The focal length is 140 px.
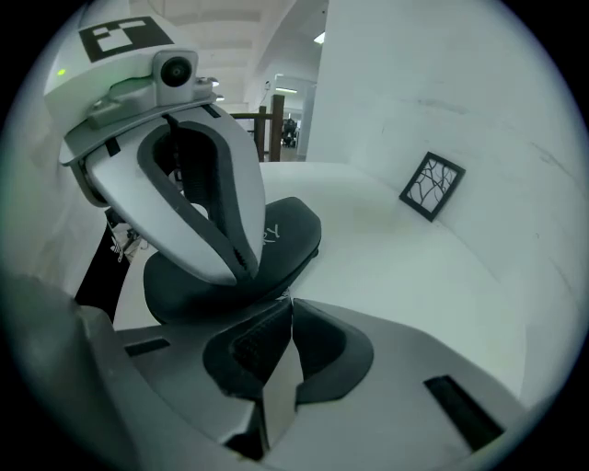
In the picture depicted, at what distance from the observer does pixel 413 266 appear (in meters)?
0.153

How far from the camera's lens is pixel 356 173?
43.3 cm

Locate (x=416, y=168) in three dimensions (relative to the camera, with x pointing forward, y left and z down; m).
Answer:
(0.289, -0.335, -0.175)

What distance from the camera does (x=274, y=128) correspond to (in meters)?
1.601

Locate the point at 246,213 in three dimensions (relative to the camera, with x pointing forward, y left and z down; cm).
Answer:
(7.5, 2.7, -1.1)

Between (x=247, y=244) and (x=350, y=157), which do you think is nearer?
(x=247, y=244)

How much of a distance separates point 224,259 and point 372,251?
17.5 cm

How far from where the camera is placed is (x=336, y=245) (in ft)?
0.575

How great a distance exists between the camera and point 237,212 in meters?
0.073

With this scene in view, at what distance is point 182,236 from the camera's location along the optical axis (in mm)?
55

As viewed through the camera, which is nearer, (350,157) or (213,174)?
(213,174)

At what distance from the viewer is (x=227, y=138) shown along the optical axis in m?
0.081

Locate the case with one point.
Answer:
[282,242]

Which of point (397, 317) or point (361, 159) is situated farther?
point (361, 159)

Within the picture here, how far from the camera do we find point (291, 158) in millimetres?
3688

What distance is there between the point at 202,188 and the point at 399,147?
49.5 centimetres

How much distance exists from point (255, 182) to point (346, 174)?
15.96 inches

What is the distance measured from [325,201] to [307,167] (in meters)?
0.215
